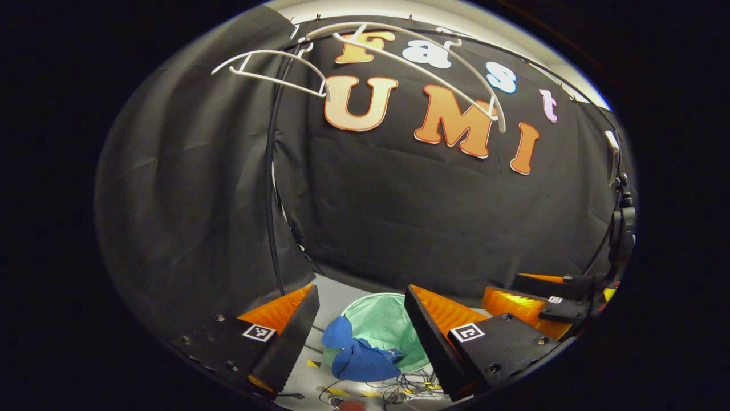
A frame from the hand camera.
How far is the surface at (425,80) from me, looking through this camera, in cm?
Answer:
51.9 centimetres.
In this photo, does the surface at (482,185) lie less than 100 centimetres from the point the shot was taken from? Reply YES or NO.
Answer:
YES
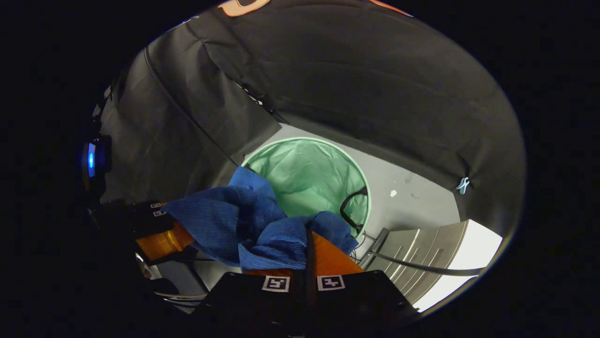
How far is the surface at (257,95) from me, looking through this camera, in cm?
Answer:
89.2 centimetres.
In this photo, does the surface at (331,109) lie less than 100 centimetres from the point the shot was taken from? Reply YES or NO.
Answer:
YES
